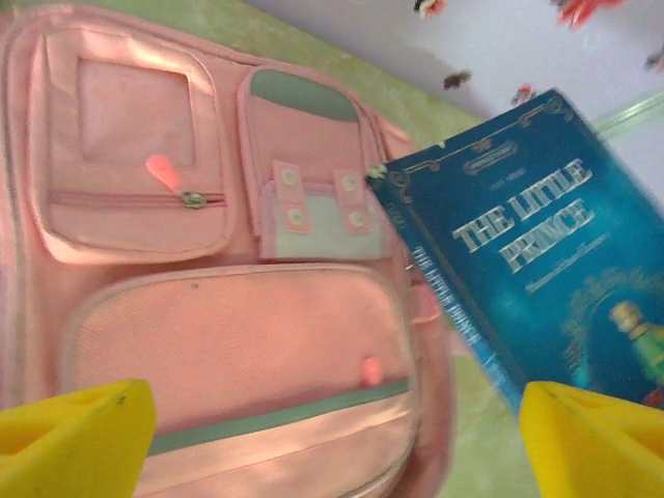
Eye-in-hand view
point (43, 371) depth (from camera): 20.5 centimetres
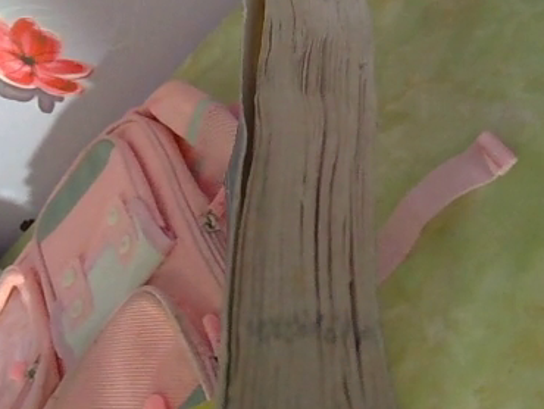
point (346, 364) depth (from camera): 6.8 centimetres
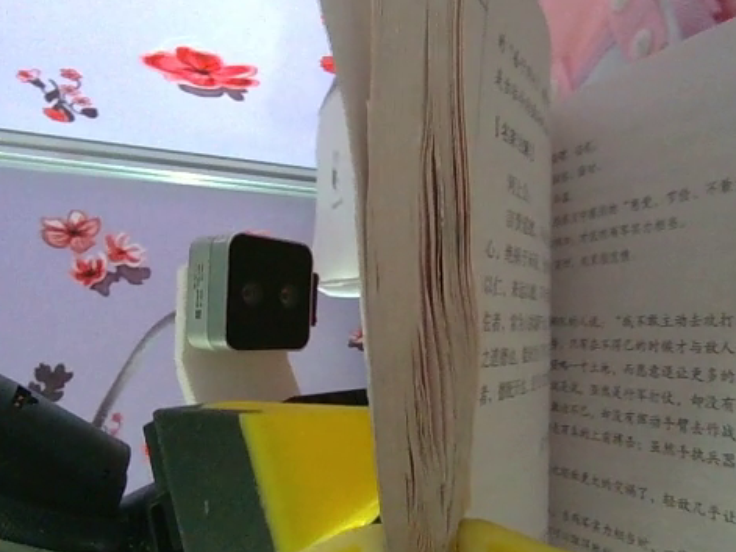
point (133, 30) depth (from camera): 62.6 centimetres
